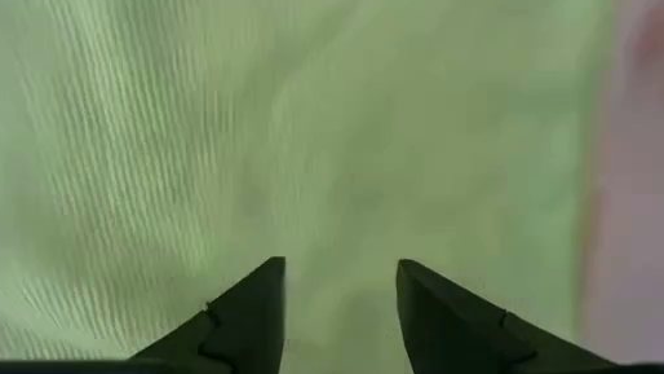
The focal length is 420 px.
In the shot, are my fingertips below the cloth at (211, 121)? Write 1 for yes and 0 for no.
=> 1
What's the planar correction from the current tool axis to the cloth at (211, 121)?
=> 3.6 cm to the left, 3.7 cm up
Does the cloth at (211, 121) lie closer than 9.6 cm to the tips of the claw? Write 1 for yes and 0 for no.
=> 1
